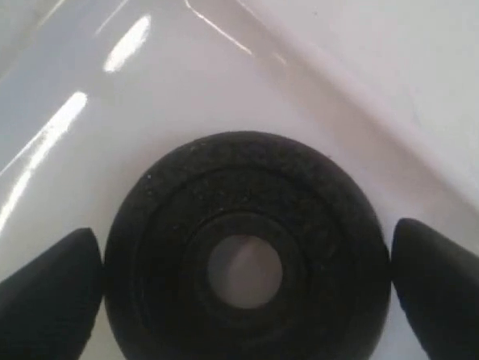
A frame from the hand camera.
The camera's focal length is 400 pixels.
What's the fingertip-to-target distance if the target is the plate located at x=323, y=252?
=> 2.6 centimeters
